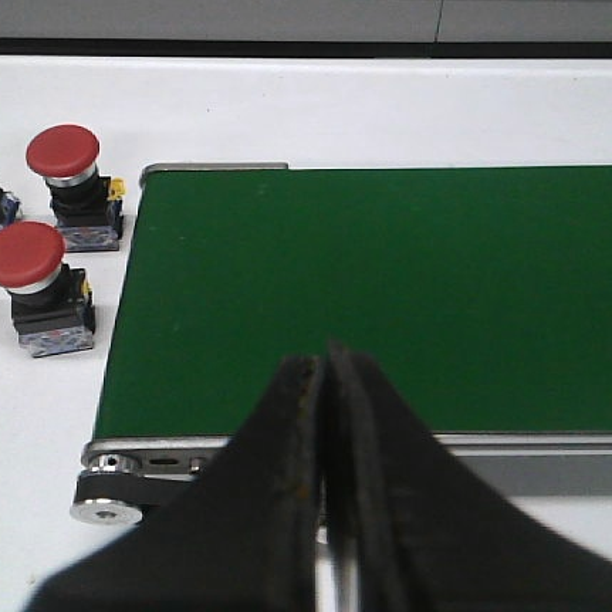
Camera-wise, the red button at (61, 151) or the green conveyor belt, which is closer? Reply in plain English.
Depth-wise, of the red button at (61, 151) and the green conveyor belt, the nearer is the green conveyor belt.

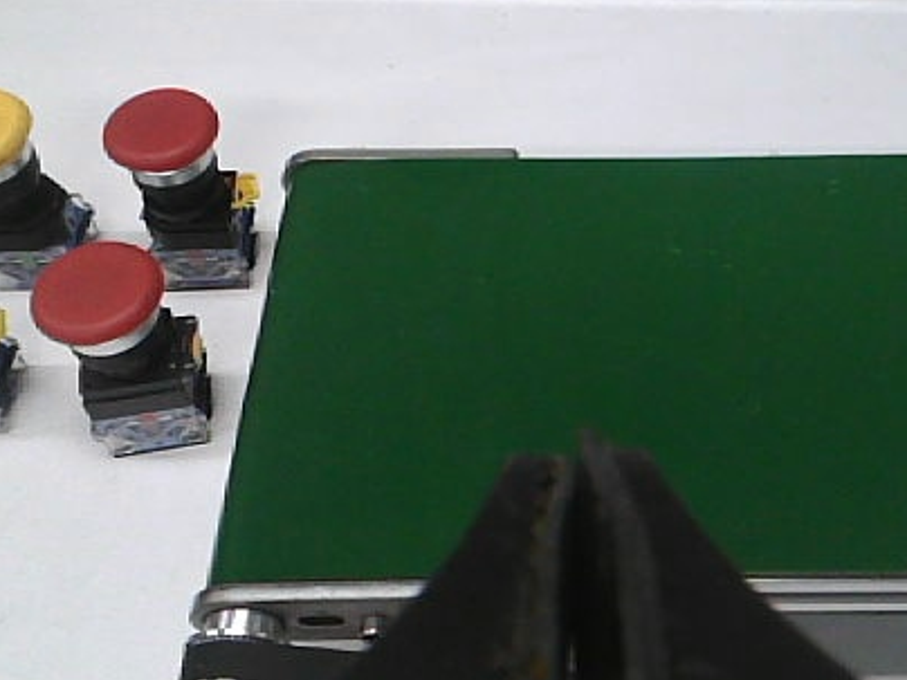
Camera-wise, the red button at (165, 129) or the green conveyor belt, which is closer? Reply in plain English.
Depth-wise, of the red button at (165, 129) and the green conveyor belt, the nearer is the green conveyor belt.

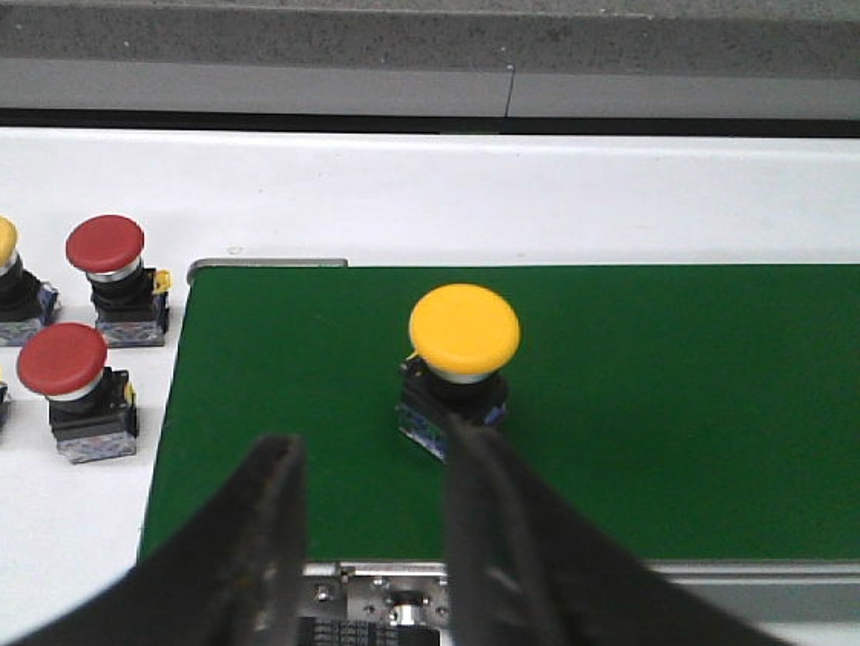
Camera-wise, the yellow button at (463, 326) or the red button at (105, 244), which is closer? Reply in plain English.
Depth-wise, of the yellow button at (463, 326) and the red button at (105, 244), the nearer is the yellow button.

